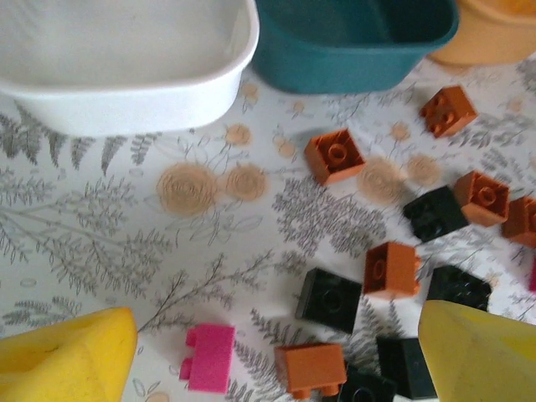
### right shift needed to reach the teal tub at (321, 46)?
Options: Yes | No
Yes

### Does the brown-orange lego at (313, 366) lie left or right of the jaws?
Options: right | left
right

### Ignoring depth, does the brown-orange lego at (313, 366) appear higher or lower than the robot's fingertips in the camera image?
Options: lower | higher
lower

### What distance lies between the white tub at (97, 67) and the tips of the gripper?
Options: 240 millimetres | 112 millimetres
240 millimetres

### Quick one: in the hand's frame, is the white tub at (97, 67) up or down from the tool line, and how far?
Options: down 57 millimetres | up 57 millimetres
up 57 millimetres

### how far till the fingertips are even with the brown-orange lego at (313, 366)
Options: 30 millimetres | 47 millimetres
47 millimetres

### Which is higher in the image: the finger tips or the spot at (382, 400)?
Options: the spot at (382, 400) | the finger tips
the finger tips

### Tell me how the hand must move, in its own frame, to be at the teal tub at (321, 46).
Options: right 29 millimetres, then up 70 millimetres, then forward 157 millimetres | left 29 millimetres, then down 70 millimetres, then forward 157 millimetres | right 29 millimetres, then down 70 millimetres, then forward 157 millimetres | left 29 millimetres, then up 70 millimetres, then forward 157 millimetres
right 29 millimetres, then up 70 millimetres, then forward 157 millimetres

